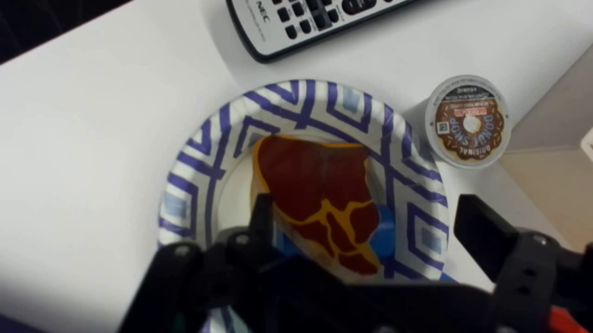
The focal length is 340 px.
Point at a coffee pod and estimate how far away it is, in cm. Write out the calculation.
Location: (468, 124)
Endpoints: (468, 75), (468, 168)
Apparent size = 168 - 75 = 93 px
True size ≈ 5.0 cm
Distance from the camera = focal length * true size / apparent size = 340 * 5.0 / 93 = 18.3 cm
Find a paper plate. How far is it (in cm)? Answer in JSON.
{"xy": [318, 110], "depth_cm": 18.7}
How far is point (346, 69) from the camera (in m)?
0.22
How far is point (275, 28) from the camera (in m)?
0.19
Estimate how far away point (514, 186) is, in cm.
23.8
